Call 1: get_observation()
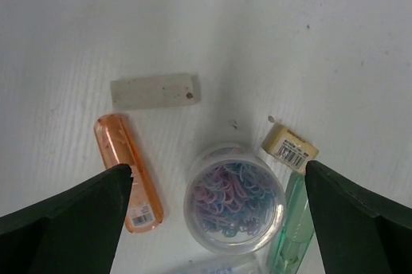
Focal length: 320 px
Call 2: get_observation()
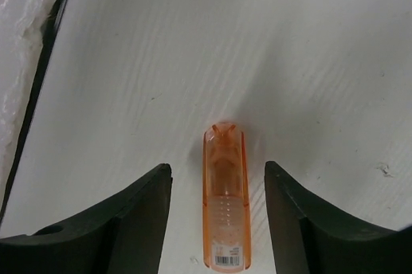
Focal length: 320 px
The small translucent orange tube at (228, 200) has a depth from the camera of 161 mm.
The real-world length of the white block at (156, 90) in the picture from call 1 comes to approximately 60 mm.
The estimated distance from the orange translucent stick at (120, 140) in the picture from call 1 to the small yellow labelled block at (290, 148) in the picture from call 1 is 117 mm.
